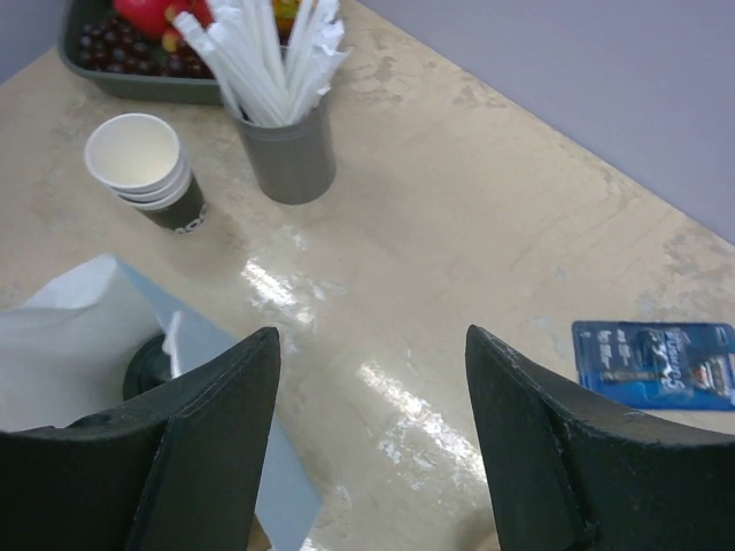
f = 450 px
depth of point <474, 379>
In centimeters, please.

Approx. 13.7 centimeters.

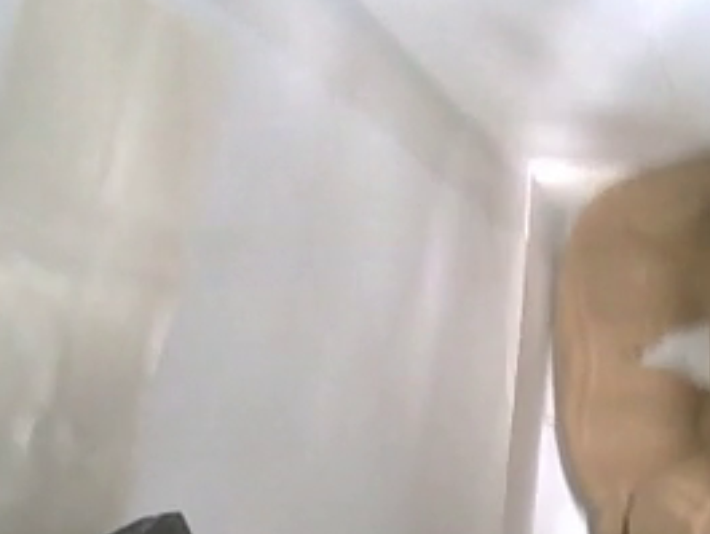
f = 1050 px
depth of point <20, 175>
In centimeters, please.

Approx. 14.0 centimeters.

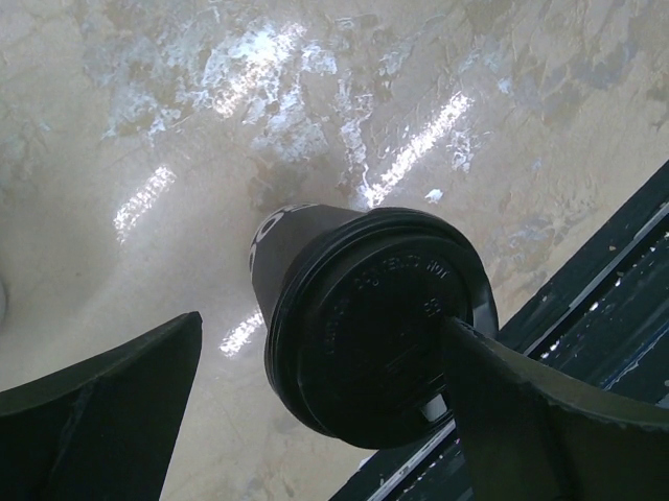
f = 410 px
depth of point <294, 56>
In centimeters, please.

Approx. 22.2 centimeters.

